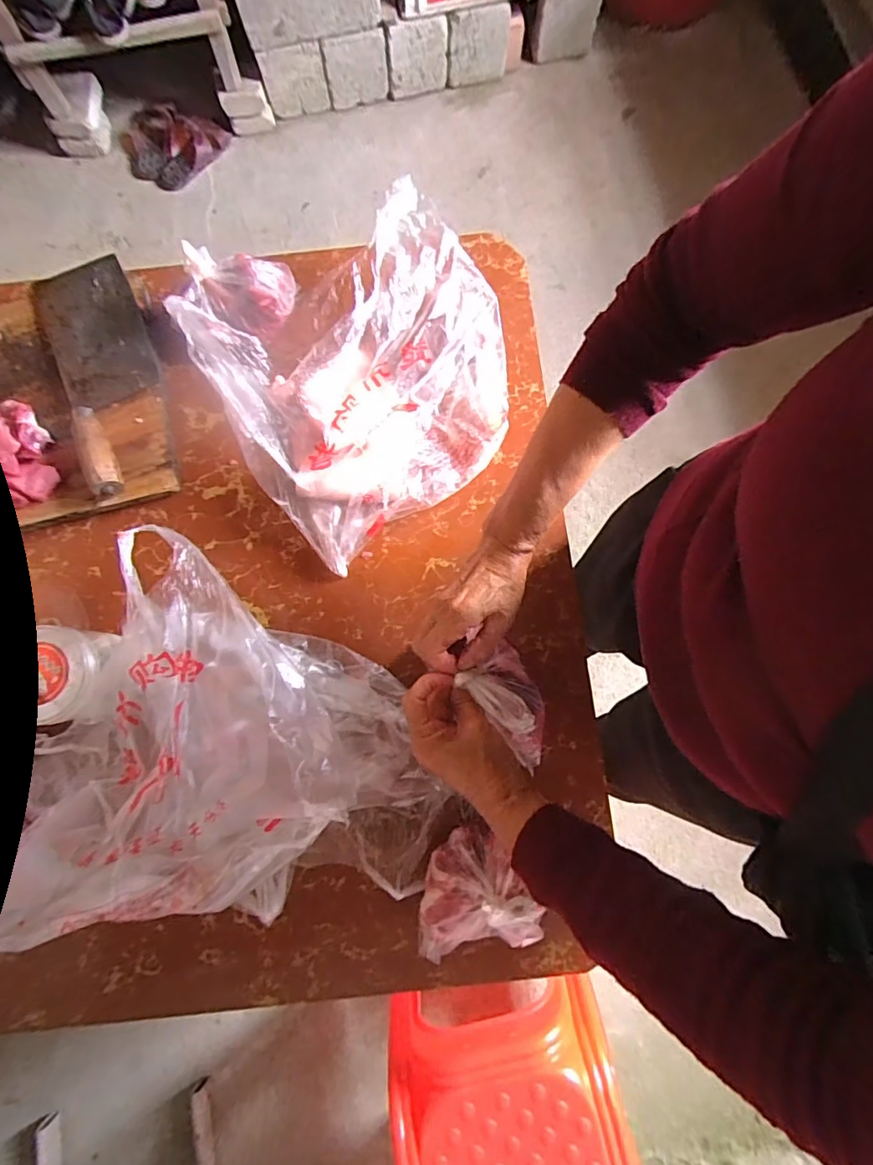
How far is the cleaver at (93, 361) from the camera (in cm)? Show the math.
Edges: (54, 275), (118, 494)
Real size: about 24.6 cm
Apparent size = sqrt((118 - 54)^2 + (494 - 275)^2) = 228 px
Focal length: about 520 px
Depth = focal length * real size / apparent size = 520 * 24.6 / 228 = 56.1 cm
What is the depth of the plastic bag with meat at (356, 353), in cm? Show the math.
Edges: (182, 242), (351, 564)
Real size: about 38.0 cm
Apparent size = sqrt((351 - 182)^2 + (564 - 242)^2) = 364 px
Depth = focal length * real size / apparent size = 520 * 38.0 / 364 = 54.3 cm
